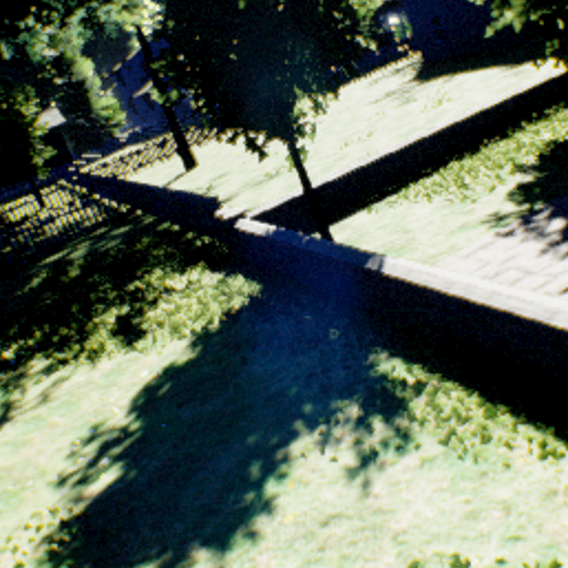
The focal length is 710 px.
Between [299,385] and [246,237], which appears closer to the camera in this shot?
[299,385]

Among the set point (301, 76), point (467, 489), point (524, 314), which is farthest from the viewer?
point (301, 76)

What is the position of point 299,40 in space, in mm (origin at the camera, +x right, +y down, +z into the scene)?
(263, -4169, 11583)

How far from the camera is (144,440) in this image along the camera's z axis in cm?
897

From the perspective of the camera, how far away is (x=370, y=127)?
25.4 meters

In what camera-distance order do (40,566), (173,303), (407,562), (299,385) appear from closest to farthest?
(407,562) → (40,566) → (299,385) → (173,303)

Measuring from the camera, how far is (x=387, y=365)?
27.5ft

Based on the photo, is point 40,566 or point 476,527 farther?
point 40,566

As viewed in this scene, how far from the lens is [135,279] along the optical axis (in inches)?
657

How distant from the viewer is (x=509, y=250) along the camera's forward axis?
398 inches

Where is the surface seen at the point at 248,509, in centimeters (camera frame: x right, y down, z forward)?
(-32, 203, 689)

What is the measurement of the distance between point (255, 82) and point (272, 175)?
10899 millimetres

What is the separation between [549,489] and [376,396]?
8.06 ft

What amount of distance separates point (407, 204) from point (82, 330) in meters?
6.93

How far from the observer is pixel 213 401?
9.27m

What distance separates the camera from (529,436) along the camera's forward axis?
6206 millimetres

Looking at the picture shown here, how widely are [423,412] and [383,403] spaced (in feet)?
2.08

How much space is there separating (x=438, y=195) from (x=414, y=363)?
6480 millimetres

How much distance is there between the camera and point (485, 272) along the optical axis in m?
9.73

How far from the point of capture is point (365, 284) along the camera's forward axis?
9694 millimetres

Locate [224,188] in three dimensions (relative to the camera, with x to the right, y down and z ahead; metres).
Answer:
(-2.07, -3.41, 24.38)

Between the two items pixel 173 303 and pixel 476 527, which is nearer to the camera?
pixel 476 527

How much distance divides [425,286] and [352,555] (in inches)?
127
